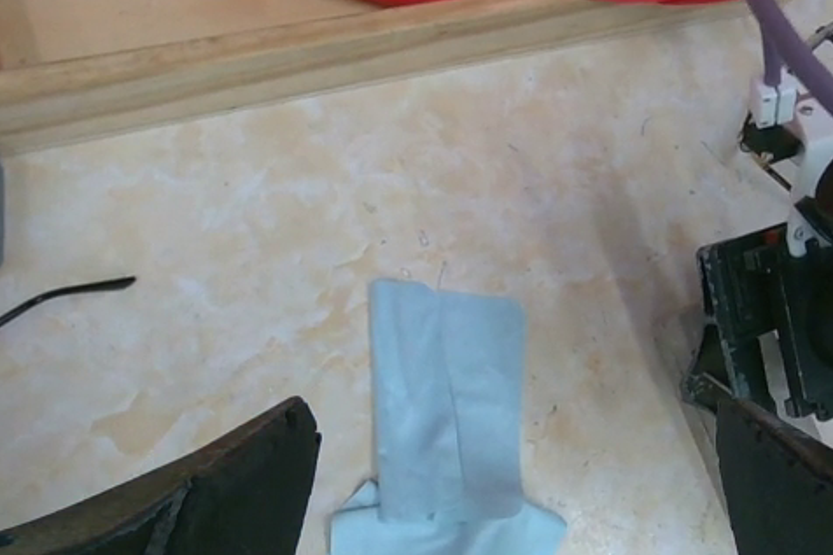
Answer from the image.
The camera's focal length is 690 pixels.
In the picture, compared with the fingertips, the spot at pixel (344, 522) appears lower.
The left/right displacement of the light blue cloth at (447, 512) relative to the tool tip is 3.8 centimetres left.
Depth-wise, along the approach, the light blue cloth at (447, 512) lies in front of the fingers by 8.3 centimetres.
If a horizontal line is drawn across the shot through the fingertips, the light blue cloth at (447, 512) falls below it.
